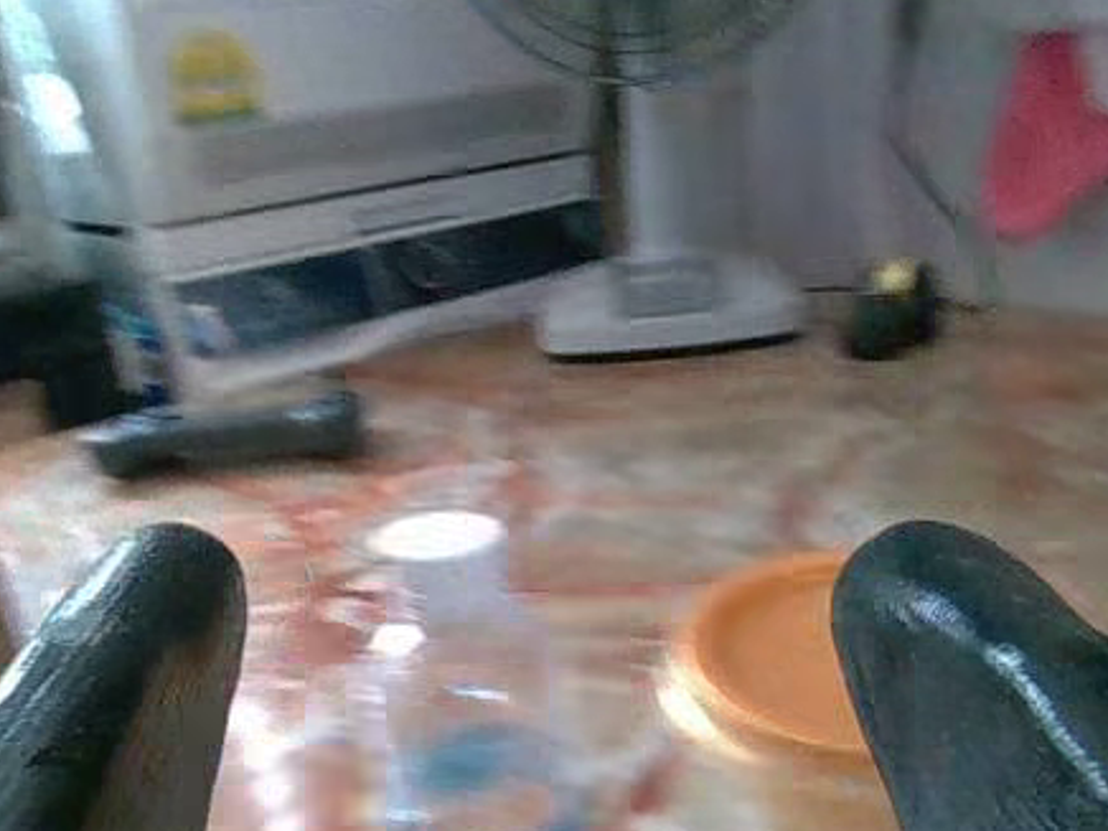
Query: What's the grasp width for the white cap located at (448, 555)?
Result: 2.7 cm
